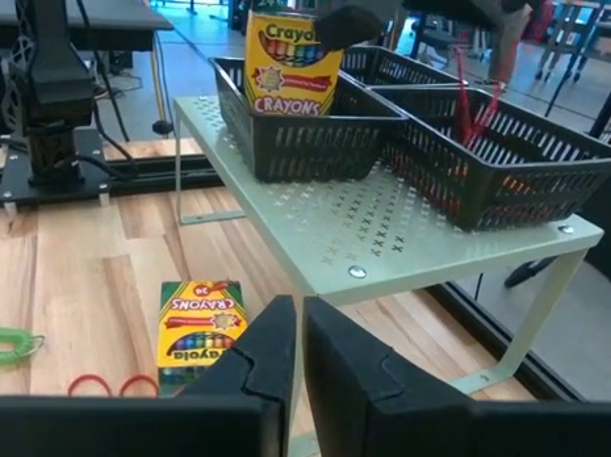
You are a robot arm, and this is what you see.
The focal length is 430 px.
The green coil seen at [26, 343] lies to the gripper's left.
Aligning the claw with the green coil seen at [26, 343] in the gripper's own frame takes 20.5 cm to the left and 14.6 cm down.
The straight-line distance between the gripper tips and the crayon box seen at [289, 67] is 26.8 cm.
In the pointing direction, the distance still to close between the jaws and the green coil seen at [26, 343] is 19.8 cm.
